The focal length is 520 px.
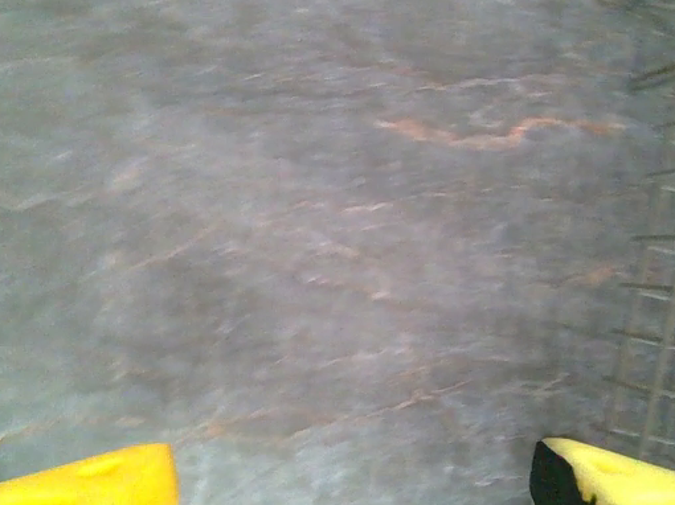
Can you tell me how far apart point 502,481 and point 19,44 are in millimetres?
375

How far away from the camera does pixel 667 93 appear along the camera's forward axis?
36.9cm

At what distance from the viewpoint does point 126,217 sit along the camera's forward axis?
27.7 cm

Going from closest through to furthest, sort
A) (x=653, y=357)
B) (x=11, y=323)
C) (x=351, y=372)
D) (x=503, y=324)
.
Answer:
1. (x=11, y=323)
2. (x=351, y=372)
3. (x=503, y=324)
4. (x=653, y=357)

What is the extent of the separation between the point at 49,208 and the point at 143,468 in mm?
227

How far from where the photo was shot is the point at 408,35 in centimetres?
31.9

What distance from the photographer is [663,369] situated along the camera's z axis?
367 mm

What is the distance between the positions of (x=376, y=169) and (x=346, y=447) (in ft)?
0.547

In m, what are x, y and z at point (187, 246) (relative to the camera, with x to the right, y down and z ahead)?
(-0.082, -0.003, 0.284)

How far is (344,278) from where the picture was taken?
1.007 feet

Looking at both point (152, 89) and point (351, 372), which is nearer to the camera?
point (152, 89)

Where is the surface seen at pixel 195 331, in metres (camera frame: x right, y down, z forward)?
(-0.078, 0.043, 0.284)

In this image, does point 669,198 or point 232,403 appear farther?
point 669,198

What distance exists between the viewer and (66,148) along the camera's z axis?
0.270m

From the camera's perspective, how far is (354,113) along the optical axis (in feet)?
1.017

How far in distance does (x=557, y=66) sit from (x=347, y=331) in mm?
224

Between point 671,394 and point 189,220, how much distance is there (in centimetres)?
35.5

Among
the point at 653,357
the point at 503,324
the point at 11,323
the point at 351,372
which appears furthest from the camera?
the point at 653,357

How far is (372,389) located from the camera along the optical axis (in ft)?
1.017

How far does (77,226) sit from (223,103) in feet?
0.332

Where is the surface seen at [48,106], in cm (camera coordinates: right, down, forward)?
(-14.7, -7.4, 26.8)

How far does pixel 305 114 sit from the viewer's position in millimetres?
302
